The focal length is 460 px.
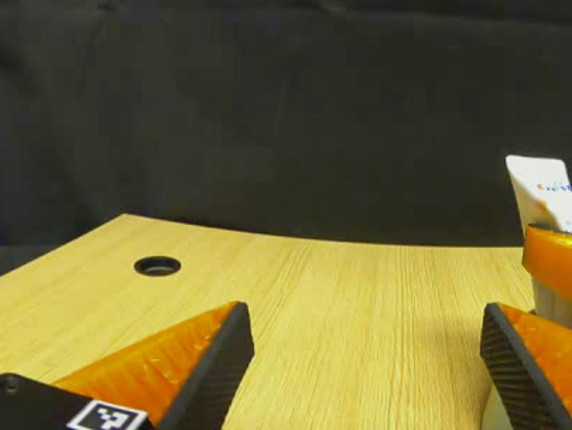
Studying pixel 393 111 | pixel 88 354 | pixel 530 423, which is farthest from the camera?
pixel 393 111

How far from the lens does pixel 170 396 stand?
0.341ft

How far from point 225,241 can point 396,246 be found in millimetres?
233

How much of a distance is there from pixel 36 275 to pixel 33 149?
0.292 metres

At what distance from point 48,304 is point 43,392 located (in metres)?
0.412

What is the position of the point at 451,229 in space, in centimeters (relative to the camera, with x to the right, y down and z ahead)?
(21.9, 2.9, 58.2)

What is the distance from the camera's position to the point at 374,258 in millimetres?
572

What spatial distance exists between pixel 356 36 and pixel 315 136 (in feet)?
0.500

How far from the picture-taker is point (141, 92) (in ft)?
1.961

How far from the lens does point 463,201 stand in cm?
55.6

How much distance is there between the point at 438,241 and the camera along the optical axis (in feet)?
1.951

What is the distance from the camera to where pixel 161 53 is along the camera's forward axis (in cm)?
56.0

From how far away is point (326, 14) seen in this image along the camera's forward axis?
1.566ft

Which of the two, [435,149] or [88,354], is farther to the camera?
[435,149]

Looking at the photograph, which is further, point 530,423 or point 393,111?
point 393,111

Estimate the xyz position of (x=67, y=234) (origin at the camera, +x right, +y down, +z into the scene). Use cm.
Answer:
(-39.9, 6.0, 76.3)

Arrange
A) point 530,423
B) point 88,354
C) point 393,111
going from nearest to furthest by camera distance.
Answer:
1. point 530,423
2. point 88,354
3. point 393,111

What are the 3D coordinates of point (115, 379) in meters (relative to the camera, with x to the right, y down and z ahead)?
(-0.047, 0.052, 0.109)

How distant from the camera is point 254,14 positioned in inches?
19.71

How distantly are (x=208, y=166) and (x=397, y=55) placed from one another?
309 millimetres

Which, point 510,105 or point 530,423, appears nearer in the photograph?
point 530,423

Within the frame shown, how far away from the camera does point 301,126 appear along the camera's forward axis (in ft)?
1.835

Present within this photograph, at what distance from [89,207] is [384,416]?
609 millimetres
